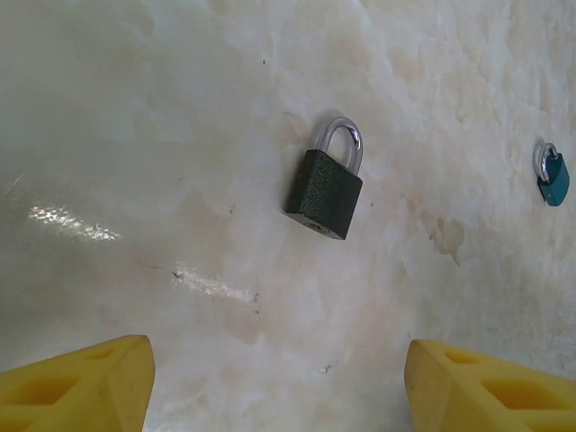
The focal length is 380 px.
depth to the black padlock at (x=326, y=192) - 6.1 in.
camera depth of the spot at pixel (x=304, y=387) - 6.7 in.
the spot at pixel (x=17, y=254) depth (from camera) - 3.8 in.
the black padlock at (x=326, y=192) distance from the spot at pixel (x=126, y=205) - 3.1 in.
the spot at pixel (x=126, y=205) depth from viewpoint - 4.5 in.
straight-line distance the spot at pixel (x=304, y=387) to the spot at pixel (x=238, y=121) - 4.7 in.
